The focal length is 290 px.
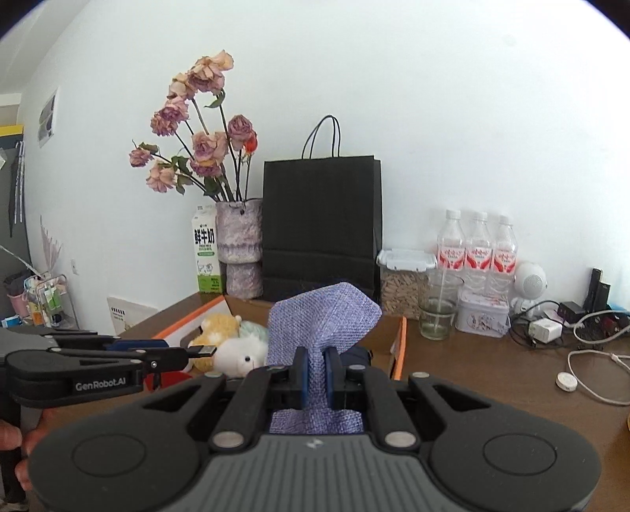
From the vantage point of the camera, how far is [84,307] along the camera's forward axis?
1.338 meters

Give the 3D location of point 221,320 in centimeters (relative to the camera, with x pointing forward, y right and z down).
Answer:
(42.6, -14.3, 5.4)

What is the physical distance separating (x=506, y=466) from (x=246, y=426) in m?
0.057

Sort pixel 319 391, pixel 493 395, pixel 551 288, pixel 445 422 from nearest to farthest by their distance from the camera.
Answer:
pixel 445 422 → pixel 319 391 → pixel 493 395 → pixel 551 288

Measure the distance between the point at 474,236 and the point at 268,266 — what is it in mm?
467

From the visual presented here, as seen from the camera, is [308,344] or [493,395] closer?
[308,344]

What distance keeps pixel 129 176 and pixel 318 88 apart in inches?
31.08

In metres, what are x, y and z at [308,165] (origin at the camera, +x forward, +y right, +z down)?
(0.575, -0.014, -0.247)

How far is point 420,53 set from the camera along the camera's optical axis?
1.620 feet

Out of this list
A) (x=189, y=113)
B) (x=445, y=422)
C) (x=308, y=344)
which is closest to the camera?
(x=445, y=422)

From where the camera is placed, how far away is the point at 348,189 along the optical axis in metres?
0.549

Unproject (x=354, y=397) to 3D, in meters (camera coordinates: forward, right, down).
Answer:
(0.090, 0.013, 0.037)

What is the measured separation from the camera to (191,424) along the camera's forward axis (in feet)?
0.199

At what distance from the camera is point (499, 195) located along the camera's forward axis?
0.540 meters

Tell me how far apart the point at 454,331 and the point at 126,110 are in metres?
1.330

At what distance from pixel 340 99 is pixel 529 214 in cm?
51.8

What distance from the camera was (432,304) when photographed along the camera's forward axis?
1.727ft

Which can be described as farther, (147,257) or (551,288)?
(147,257)

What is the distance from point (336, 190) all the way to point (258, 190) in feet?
0.894

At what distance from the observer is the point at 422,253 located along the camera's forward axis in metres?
0.611

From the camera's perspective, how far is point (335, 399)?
3.62 inches

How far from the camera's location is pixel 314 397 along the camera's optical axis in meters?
0.125

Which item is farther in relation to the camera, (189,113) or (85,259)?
(85,259)
